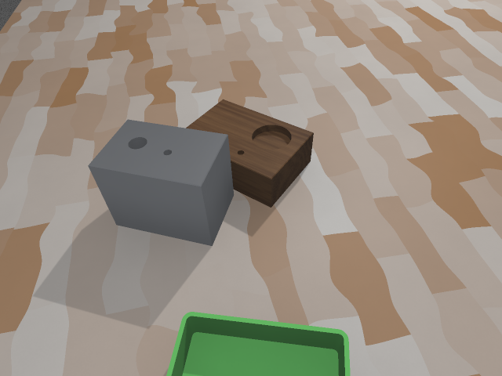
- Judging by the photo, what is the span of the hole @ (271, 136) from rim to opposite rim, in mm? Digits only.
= 28
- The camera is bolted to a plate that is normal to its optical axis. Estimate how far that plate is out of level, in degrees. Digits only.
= 44
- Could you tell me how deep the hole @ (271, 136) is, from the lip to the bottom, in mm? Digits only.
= 6
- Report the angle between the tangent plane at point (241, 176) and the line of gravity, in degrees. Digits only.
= 0
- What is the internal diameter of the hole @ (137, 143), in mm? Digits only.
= 11
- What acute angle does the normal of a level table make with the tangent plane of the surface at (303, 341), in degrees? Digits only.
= 1
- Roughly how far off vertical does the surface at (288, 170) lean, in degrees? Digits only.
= 0
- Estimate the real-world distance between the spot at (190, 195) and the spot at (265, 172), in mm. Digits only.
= 57
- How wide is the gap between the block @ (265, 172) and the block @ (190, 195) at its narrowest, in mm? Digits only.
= 4
